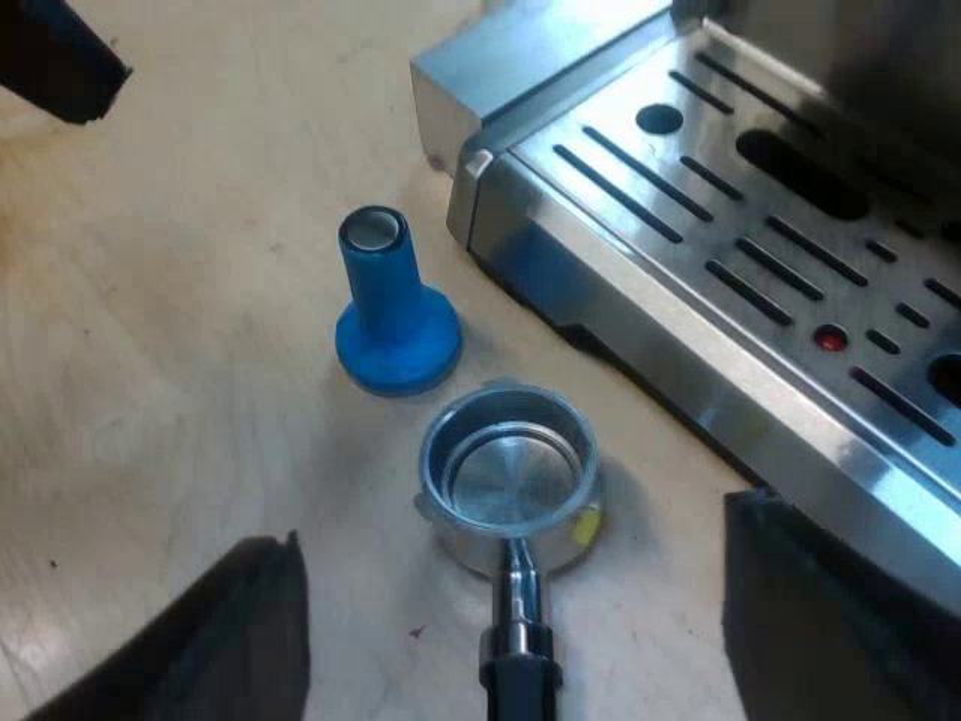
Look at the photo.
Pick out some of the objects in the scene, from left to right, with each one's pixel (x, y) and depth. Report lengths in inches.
- blue coffee tamper: [398, 334], 13.7 in
- metal portafilter: [511, 488], 12.4 in
- black plastic part: [520, 688], 10.7 in
- silver espresso machine: [751, 209], 13.1 in

